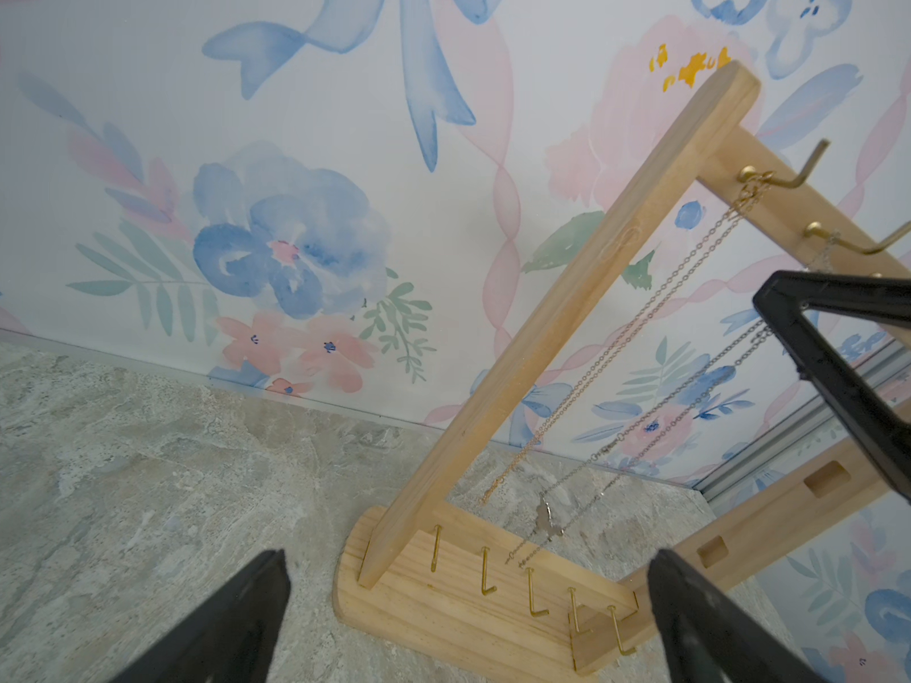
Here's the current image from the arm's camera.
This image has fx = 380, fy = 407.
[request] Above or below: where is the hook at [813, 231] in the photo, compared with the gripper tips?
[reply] The hook at [813, 231] appears above the gripper tips in the photo.
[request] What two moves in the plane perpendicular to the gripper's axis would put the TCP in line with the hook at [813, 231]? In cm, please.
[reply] It's 14.6 centimeters to the right and 5.6 centimeters up in the gripper's frame.
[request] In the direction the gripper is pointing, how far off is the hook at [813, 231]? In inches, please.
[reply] 4.1 inches.
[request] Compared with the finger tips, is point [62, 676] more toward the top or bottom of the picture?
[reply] Point [62, 676] is closer to the bottom edge than the finger tips.
